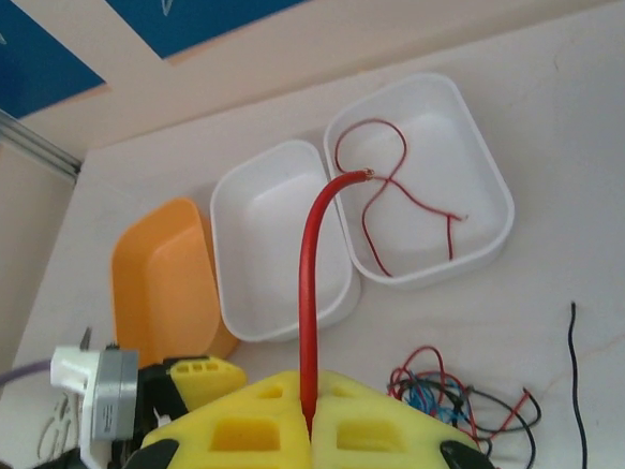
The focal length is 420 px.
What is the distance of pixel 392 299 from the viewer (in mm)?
467

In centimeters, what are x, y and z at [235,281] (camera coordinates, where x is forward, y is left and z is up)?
(52.6, 9.7, -5.9)

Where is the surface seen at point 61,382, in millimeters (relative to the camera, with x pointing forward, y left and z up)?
(255, 156, -92)

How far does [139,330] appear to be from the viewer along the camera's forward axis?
1.876 feet

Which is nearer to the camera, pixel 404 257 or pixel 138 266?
pixel 404 257

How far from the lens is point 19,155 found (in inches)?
32.61

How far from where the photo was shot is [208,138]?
0.72 meters

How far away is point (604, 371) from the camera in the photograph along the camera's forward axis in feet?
1.18

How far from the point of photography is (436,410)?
395mm

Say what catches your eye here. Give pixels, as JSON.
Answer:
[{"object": "loose black cable", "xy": [576, 382]}]

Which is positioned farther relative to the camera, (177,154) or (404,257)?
(177,154)

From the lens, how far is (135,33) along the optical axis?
60.6 centimetres

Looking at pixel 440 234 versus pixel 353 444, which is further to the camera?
pixel 440 234

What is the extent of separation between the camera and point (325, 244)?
53.1cm

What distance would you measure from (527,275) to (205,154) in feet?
1.71

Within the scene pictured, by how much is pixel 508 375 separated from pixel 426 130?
302 mm

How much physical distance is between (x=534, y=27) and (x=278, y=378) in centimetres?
60.8

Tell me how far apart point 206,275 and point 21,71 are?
1.555 ft
